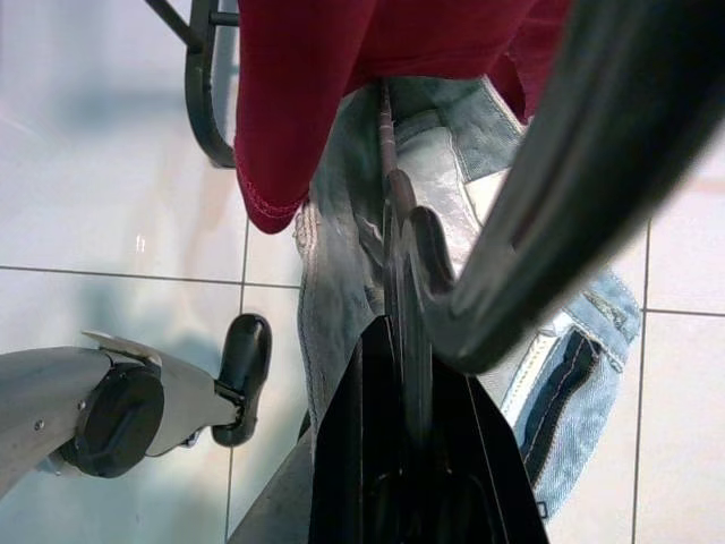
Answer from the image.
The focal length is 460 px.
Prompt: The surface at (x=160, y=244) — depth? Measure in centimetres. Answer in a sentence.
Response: The surface at (x=160, y=244) appears at a camera distance of 67.1 cm.

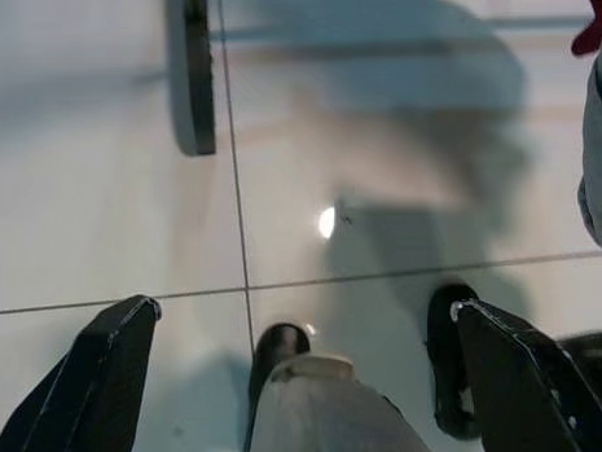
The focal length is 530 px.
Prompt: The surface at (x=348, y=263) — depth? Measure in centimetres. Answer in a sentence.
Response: The surface at (x=348, y=263) appears at a camera distance of 65.0 cm.

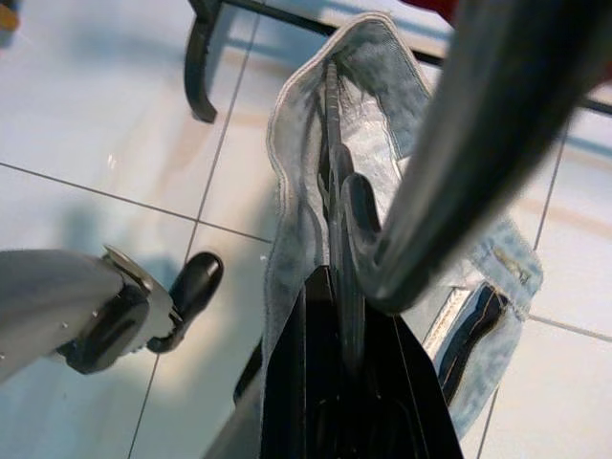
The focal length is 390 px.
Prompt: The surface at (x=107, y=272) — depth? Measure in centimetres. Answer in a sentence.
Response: The surface at (x=107, y=272) appears at a camera distance of 33.1 cm.

